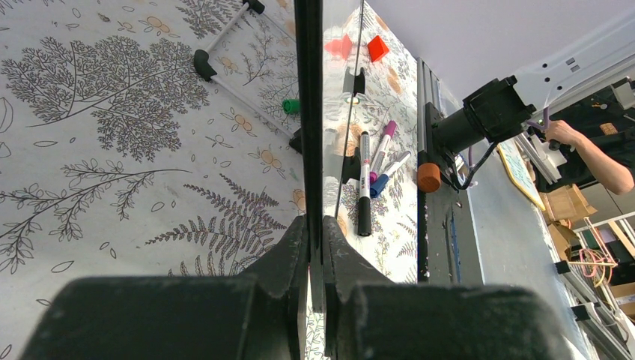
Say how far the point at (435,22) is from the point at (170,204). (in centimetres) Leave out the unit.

74.7

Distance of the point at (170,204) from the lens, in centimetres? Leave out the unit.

18.6

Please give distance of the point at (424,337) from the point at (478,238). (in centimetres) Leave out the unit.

51.6

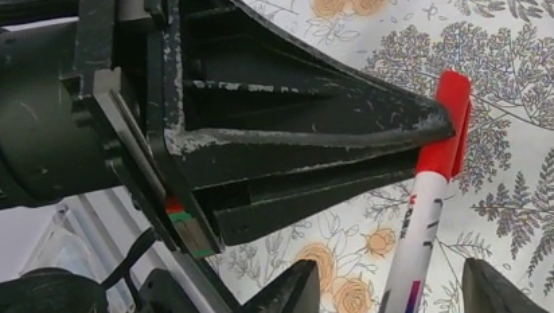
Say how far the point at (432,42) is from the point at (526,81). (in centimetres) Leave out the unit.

7.9

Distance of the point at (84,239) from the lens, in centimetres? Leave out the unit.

60.3

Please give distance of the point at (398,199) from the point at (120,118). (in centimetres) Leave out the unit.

22.1

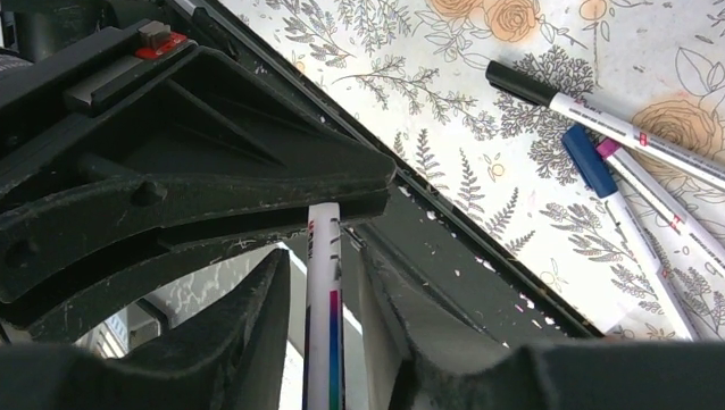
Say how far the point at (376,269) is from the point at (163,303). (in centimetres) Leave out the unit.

54.1

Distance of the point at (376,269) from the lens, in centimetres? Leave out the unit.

12.0

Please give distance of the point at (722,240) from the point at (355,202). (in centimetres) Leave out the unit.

20.4

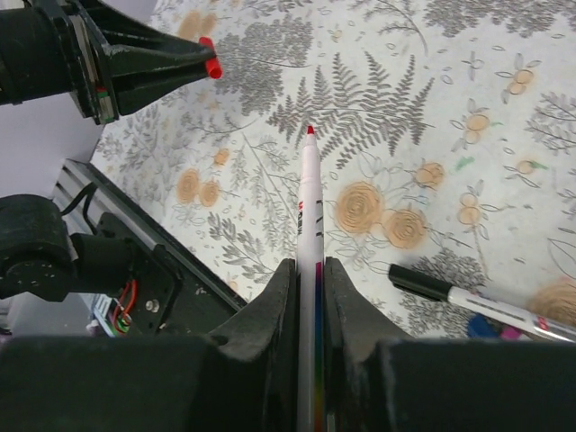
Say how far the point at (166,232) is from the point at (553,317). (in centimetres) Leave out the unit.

36.9

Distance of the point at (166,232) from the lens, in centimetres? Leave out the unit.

43.9

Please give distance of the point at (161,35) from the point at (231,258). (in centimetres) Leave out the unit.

19.1

